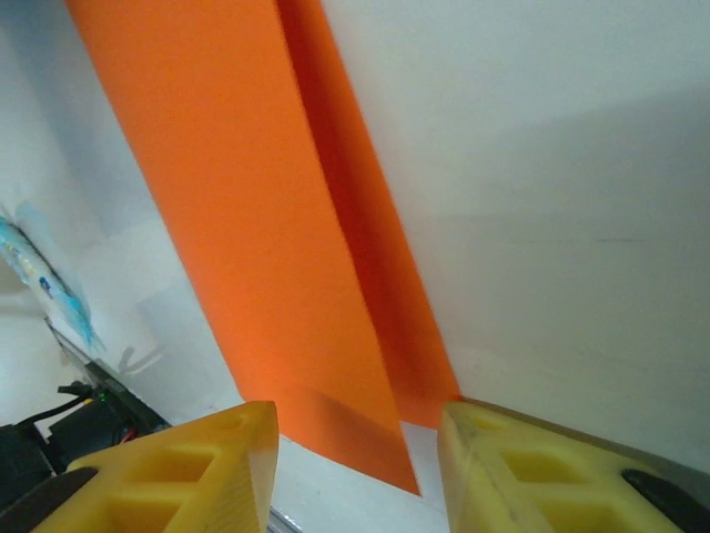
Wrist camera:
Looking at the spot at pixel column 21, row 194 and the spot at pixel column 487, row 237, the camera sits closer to the spot at pixel column 487, row 237.
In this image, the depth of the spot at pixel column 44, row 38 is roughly 0.161 metres.
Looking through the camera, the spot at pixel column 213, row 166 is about 0.117 metres away.
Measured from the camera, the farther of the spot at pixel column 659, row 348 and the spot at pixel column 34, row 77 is the spot at pixel column 34, row 77.
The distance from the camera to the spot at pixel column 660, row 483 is 0.060 metres.
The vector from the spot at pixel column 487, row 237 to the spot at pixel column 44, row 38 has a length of 0.182 metres.
